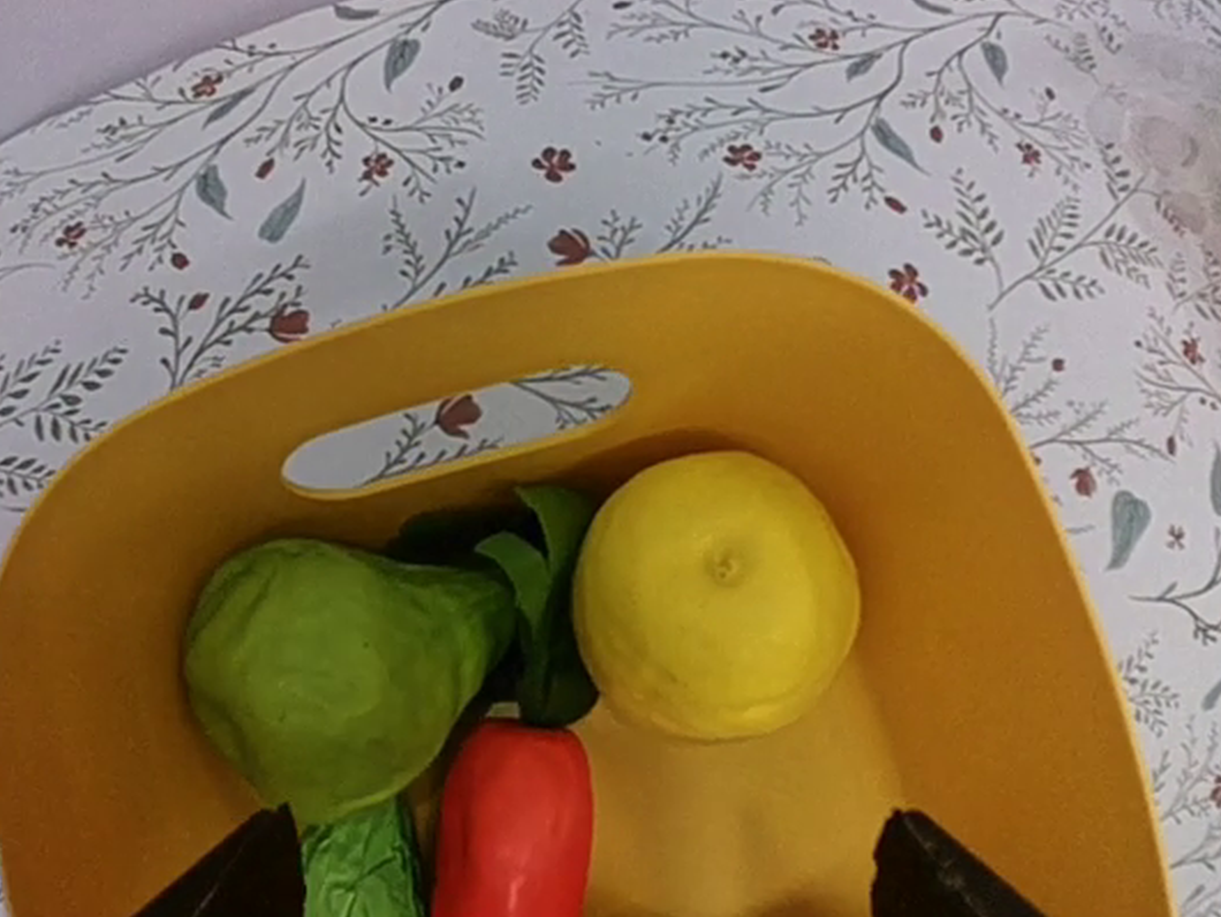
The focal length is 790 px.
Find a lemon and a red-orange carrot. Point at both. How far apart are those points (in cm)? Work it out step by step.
Lemon: pixel (715, 593), depth ≈ 16.9 cm
Red-orange carrot: pixel (512, 851), depth ≈ 17.5 cm
Offset across the image ≈ 8.1 cm
Depth offset = 17.5 - 16.9 = 0.6 cm
Distance = √(offset across the image² + depth offset²) = √(8.1² + 0.6²) = 8.1 cm
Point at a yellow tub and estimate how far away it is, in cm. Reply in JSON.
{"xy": [1007, 609], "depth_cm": 14.5}
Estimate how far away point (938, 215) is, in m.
0.28
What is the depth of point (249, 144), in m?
0.29
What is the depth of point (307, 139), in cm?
29.5
